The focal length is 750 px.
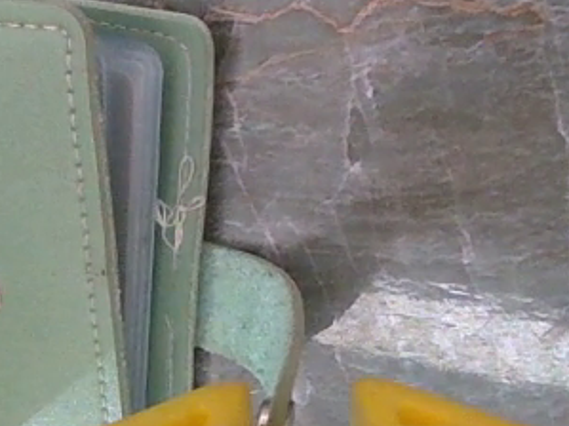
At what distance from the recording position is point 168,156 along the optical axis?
133mm

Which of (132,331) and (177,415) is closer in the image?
(177,415)

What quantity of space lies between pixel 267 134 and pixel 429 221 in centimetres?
3.1

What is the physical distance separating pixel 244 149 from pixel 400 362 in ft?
0.15

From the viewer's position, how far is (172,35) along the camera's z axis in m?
0.12

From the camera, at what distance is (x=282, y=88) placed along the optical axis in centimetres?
12.6

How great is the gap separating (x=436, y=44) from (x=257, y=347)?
6.3cm

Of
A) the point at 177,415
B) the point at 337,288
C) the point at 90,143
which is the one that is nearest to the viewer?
the point at 177,415

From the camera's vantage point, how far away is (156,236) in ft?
0.45

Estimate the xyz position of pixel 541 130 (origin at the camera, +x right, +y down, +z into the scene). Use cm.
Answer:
(4.0, -1.3, 11.6)

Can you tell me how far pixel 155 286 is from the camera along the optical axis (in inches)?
5.56

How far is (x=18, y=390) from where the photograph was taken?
5.53 inches

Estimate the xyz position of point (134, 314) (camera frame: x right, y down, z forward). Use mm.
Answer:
(-27, 18, 138)

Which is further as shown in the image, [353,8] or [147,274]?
[147,274]

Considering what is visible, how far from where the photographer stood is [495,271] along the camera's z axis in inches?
4.95

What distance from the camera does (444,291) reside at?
13.0 cm

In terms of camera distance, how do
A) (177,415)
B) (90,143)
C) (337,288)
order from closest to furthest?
1. (177,415)
2. (90,143)
3. (337,288)

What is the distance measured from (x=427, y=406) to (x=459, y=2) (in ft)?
0.20

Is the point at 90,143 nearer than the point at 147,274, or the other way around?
the point at 90,143

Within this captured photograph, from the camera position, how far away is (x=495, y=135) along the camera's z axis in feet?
0.39

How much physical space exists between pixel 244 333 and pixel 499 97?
0.06 meters

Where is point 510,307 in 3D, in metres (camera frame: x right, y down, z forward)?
(0.038, 0.016, 0.127)

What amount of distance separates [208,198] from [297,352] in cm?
3.2
